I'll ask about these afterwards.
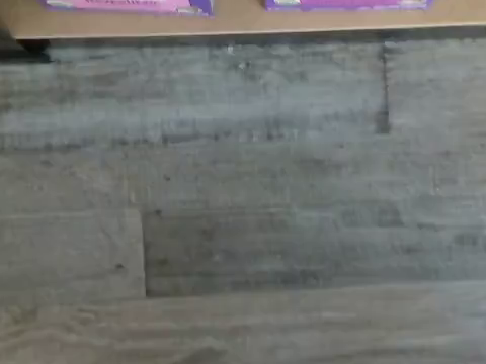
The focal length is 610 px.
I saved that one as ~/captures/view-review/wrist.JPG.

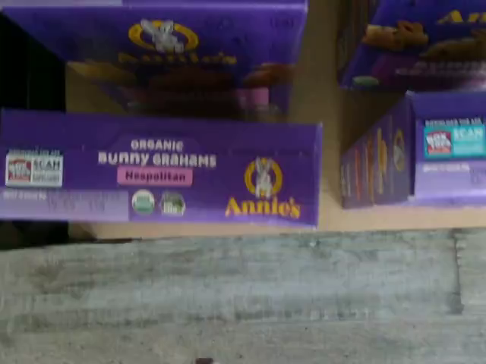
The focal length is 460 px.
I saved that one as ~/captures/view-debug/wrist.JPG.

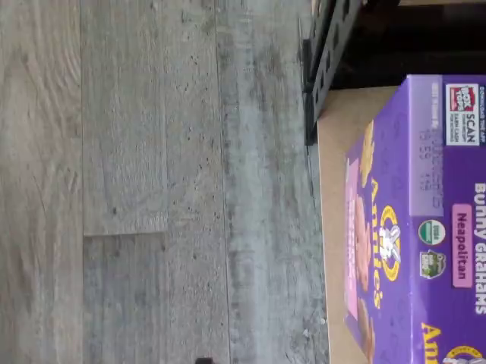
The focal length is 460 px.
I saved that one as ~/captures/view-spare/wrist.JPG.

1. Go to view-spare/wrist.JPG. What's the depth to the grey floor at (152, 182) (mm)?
Estimated at 461 millimetres.
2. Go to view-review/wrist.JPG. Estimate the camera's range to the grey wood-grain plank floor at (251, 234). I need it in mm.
Roughly 577 millimetres.
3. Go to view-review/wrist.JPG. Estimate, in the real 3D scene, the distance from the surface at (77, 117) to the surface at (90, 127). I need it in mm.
Around 16 millimetres.
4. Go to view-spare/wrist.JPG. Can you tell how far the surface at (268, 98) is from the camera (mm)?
Around 467 millimetres.
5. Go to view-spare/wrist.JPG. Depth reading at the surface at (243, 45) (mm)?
I'd estimate 475 millimetres.
